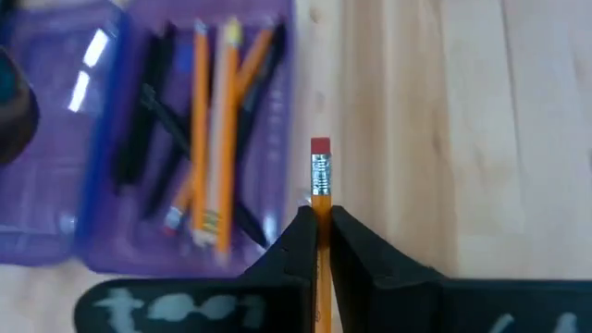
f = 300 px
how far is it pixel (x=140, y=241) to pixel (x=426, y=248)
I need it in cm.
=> around 20.6 cm
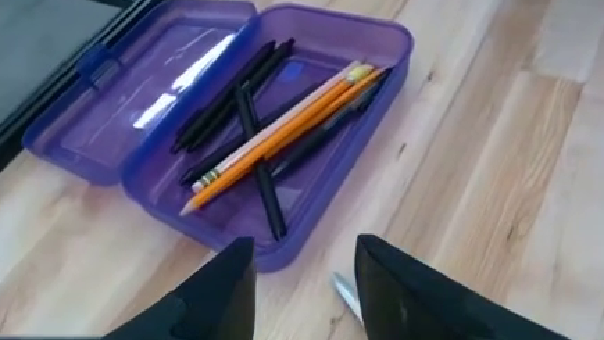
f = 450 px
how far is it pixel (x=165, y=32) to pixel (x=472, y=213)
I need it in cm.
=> around 34.4 cm
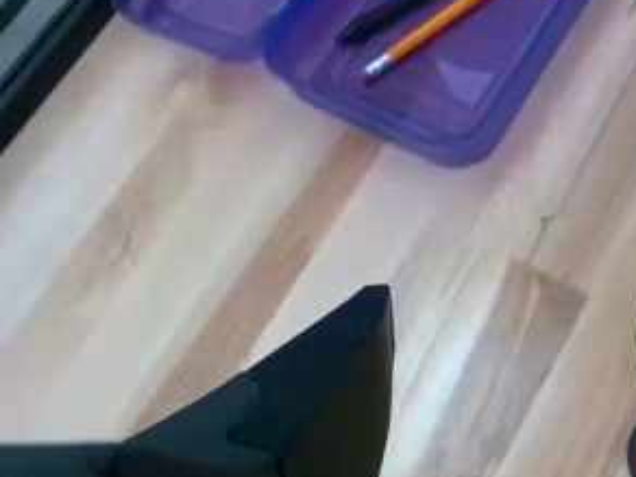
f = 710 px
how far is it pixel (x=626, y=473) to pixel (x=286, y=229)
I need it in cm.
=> around 20.1 cm
